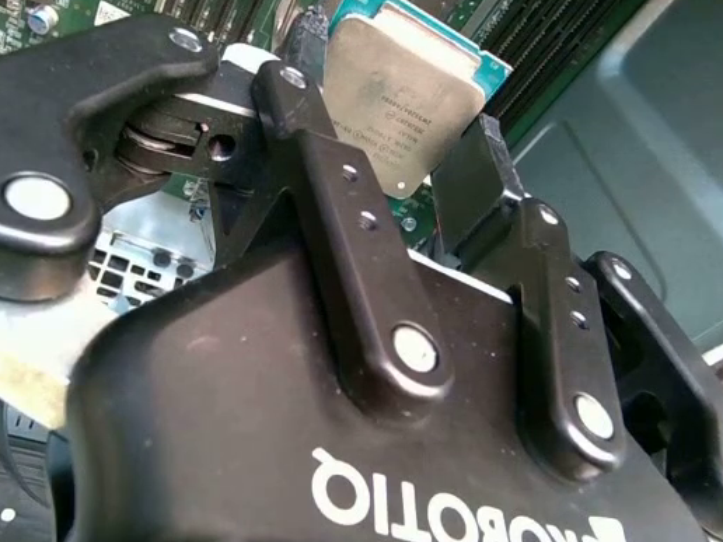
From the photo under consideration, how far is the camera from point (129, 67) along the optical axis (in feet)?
0.269

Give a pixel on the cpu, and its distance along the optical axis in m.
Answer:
(414, 70), 0.126 m

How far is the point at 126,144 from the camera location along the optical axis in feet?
0.300

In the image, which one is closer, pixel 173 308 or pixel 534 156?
pixel 173 308

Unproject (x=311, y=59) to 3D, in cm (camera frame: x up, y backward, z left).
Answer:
(4.5, -11.9, 1.1)

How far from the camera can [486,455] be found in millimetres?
66

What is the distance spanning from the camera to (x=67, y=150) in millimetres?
64

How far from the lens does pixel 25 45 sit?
0.225m

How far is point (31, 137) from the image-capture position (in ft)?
0.205

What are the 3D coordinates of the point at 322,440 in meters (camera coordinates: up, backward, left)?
(-0.017, -0.056, 0.004)

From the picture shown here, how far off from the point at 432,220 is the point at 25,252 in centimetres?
26.3

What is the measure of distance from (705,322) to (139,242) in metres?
0.284

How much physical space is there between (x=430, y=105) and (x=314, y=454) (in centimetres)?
9.8

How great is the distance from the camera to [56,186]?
60mm

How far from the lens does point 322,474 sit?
53mm

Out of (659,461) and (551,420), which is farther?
(659,461)

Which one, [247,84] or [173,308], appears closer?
[173,308]

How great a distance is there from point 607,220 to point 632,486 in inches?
6.06
